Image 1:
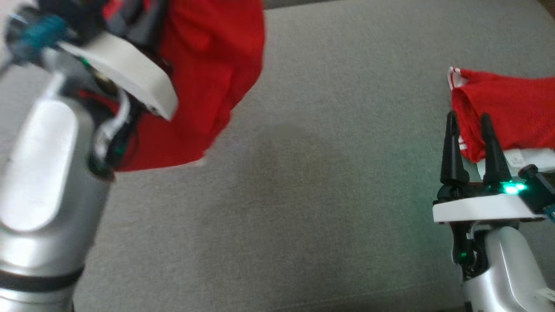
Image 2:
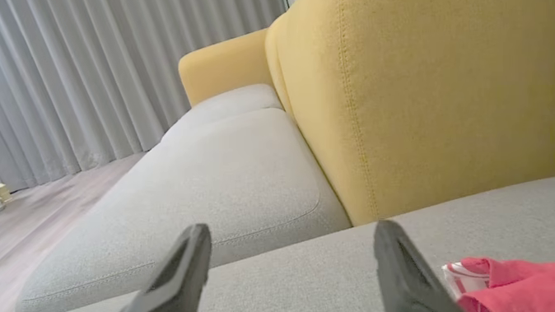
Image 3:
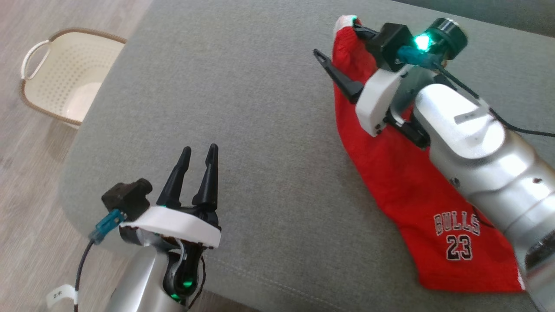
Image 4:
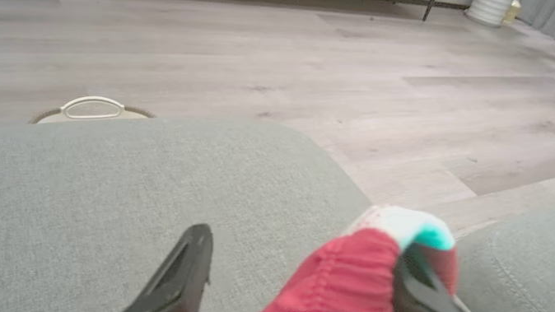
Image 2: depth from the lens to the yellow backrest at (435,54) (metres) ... 0.49
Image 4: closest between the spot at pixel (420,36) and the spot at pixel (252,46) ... spot at pixel (252,46)
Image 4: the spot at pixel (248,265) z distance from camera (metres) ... 0.29
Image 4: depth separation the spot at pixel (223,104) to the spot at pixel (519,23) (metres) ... 2.11
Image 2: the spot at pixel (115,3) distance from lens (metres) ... 3.53
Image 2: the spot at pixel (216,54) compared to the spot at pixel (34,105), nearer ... spot at pixel (216,54)
